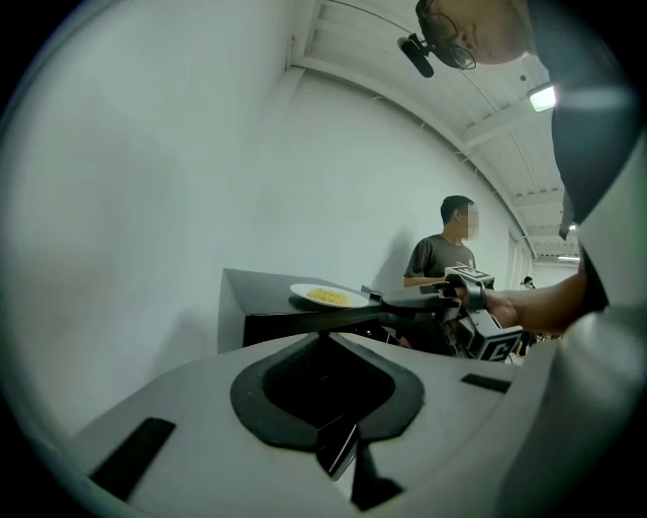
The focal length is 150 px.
<question>In three-dimensional space, how far apart are point column 410, row 251 and point column 374, row 124? I need it in mm. Tell me briefly.</question>
<answer>Approximately 1263 mm.</answer>
<question>In three-dimensional space, how far apart are point column 287, row 195 and point column 206, row 318? I need it in mm. Tell me briefly.</question>
<answer>Approximately 940 mm.</answer>
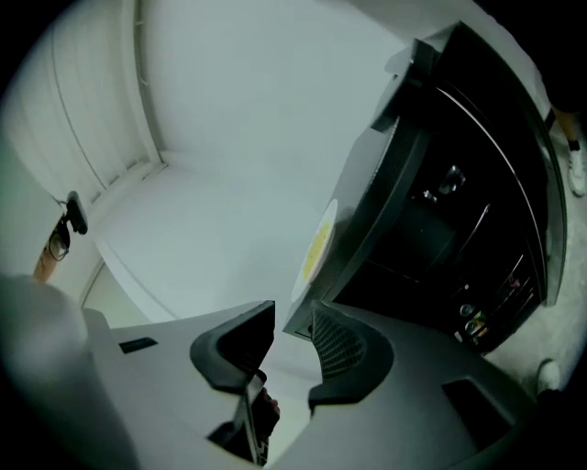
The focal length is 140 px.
<question>In three-dimensional space, how far apart are point column 294, row 274 and point column 268, row 297? I need it in mm. Tell me briefly.</question>
<answer>Approximately 198 mm.</answer>
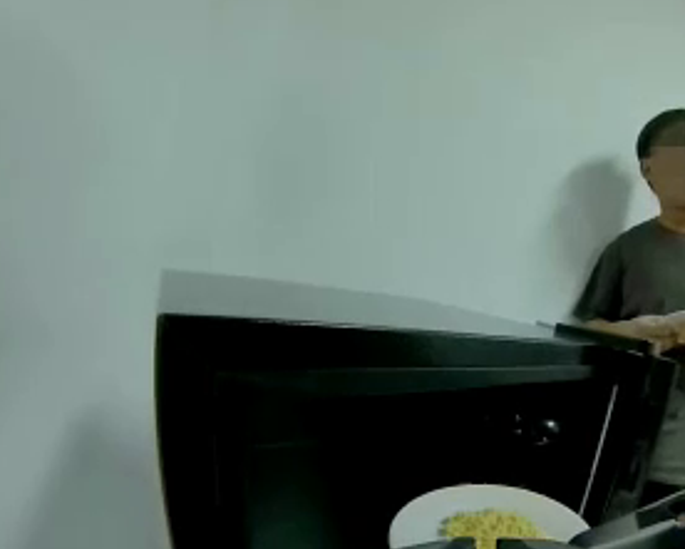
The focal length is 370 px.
<question>In three-dimensional space, how far apart are point column 338, row 224 and point column 562, row 120? I need it in mm. Tell me briefly.</question>
<answer>Approximately 700 mm.</answer>
